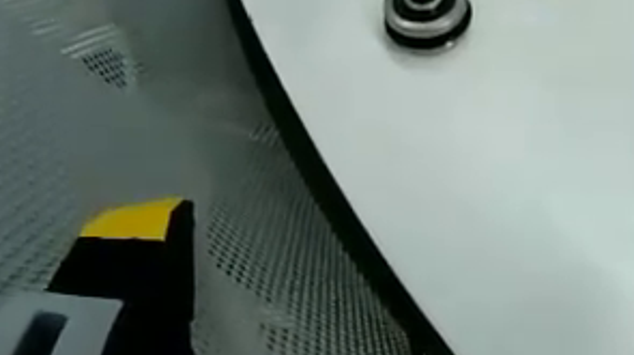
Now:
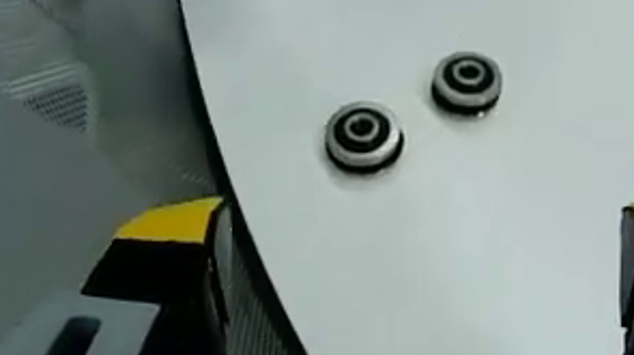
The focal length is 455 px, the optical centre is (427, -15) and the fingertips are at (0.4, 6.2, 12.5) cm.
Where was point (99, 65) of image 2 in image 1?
out of view
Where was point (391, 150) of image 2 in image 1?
[459, 18]
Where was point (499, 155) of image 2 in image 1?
[570, 25]
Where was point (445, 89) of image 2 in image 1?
out of view
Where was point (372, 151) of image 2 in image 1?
[438, 20]
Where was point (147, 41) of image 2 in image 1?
out of view
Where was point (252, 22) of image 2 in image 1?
out of view
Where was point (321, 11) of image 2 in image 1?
out of view
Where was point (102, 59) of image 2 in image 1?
out of view
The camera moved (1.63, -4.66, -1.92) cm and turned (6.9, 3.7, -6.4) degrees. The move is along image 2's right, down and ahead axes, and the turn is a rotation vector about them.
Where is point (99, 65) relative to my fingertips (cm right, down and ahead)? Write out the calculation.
Same point in image 1: out of view, so can't triangulate
Depth ~ 22.3 cm
Right of the camera ~ -20.0 cm
Down from the camera ~ 4.9 cm
Offset = (right, down, depth) - fingertips = (-20.0, 4.9, 22.3) - (0.4, 6.2, 12.5) = (-20.4, -1.3, 9.8) cm
If I closed now, would that point be between the fingertips? no
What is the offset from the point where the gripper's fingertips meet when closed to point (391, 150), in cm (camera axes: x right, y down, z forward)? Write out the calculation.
Same point in image 1: (459, 18)
Lens distortion: too large to triangulate
Depth ~ 23.2 cm
Right of the camera ~ -1.9 cm
Down from the camera ~ 8.8 cm
Offset = (right, down, depth) - fingertips = (-1.9, 8.8, 23.2) - (0.4, 6.2, 12.5) = (-2.3, 2.6, 10.7) cm
If I closed now, would that point be between the fingertips? no
